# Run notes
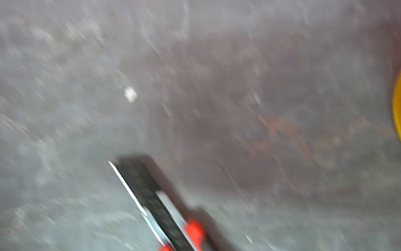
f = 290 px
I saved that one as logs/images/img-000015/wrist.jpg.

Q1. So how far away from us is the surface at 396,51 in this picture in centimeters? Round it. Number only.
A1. 20

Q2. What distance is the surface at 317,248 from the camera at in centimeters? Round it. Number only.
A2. 18

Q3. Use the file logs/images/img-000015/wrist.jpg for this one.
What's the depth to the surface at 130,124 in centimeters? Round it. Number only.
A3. 19

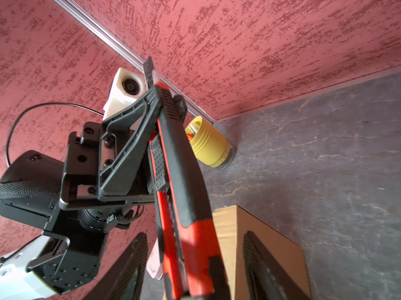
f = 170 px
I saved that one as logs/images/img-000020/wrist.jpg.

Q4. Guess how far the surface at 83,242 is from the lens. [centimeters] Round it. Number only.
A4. 20

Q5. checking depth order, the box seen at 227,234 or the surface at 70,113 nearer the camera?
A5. box seen at 227,234

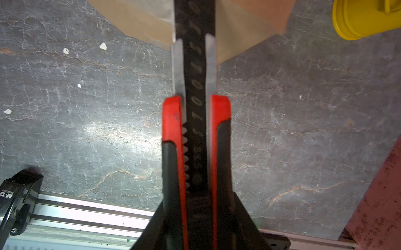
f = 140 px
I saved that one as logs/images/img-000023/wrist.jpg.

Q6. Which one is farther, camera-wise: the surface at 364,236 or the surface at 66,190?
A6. surface at 364,236

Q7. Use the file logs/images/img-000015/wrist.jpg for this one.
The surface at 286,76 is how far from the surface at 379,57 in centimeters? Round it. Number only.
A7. 6

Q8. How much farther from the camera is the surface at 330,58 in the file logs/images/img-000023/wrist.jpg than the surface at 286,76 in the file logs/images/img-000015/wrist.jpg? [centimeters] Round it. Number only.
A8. 5

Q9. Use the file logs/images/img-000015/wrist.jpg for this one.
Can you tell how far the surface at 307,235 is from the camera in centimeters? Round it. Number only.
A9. 18

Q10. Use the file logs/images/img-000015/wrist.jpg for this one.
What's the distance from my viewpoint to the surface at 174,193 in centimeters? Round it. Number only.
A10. 18

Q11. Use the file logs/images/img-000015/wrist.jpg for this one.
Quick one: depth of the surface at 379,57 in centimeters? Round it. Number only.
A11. 20

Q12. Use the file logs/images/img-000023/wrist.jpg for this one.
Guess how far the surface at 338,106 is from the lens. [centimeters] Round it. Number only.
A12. 27

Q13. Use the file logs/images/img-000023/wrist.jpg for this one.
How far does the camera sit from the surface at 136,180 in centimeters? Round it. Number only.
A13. 25

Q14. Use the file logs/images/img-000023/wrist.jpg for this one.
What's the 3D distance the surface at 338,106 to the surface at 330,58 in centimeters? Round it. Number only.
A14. 9

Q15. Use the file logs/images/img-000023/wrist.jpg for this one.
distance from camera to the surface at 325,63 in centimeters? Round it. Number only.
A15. 25

